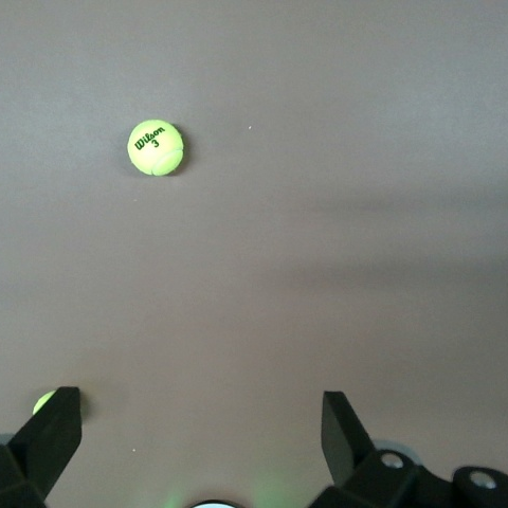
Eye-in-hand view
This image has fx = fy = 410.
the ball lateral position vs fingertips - Left by 7.7 centimetres.
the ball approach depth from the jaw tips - 34.0 centimetres.
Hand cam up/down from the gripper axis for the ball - Up.
